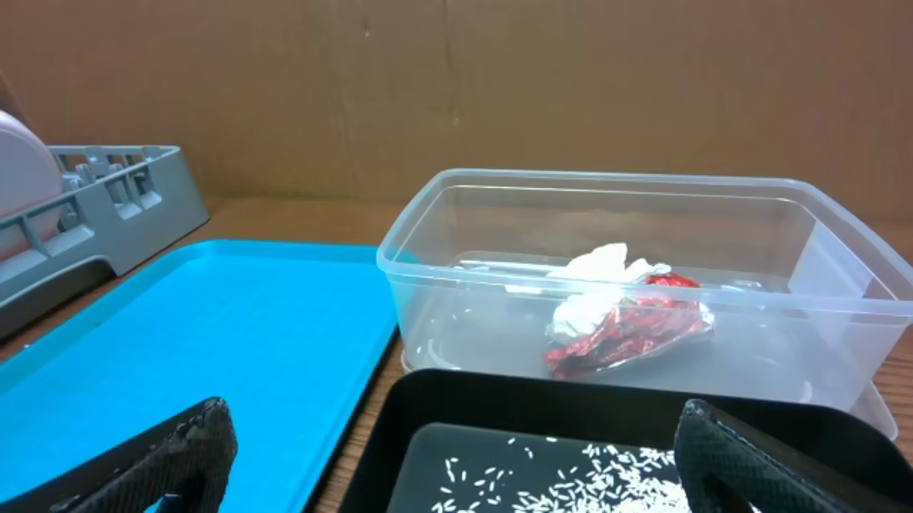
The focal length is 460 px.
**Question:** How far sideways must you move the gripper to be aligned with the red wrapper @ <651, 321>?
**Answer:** right: 115 mm

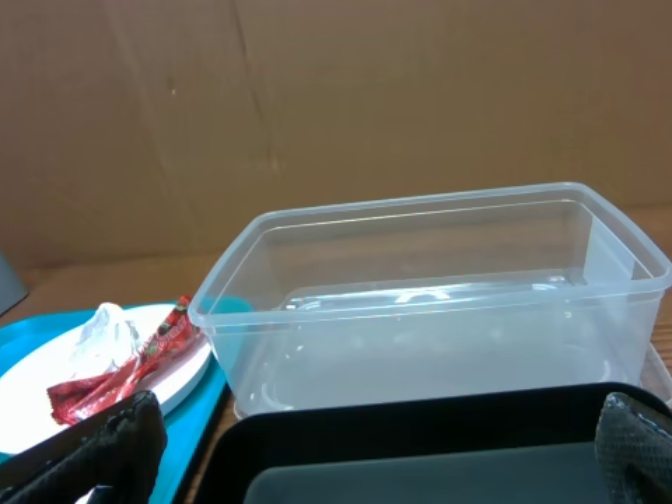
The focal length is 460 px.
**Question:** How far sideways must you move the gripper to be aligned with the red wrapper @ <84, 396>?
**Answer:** left: 232 mm

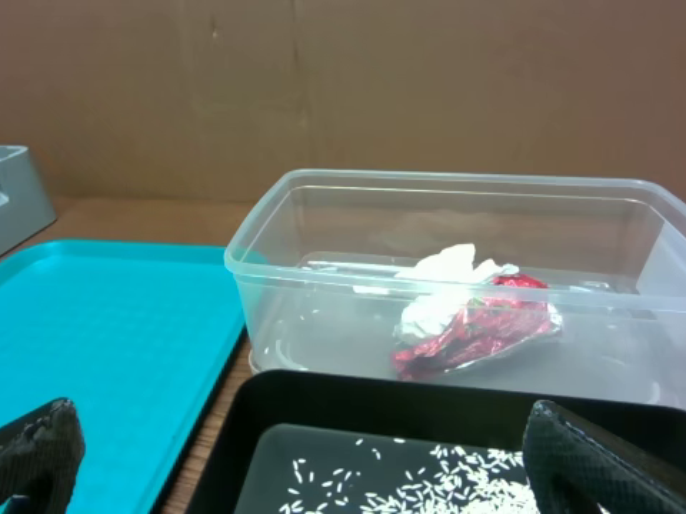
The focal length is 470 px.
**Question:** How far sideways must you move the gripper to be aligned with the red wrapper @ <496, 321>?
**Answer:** right: 113 mm

